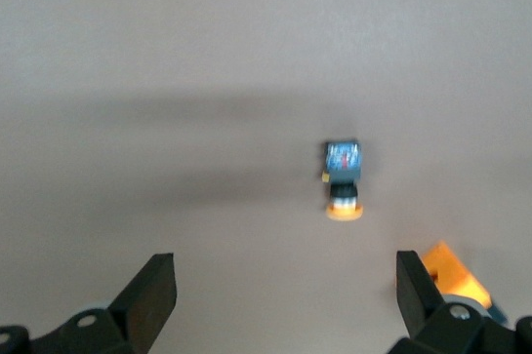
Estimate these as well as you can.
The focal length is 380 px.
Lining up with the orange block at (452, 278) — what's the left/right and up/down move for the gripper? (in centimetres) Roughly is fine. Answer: 15 centimetres right, then 12 centimetres down
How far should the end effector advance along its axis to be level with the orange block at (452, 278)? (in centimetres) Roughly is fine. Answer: 20 centimetres
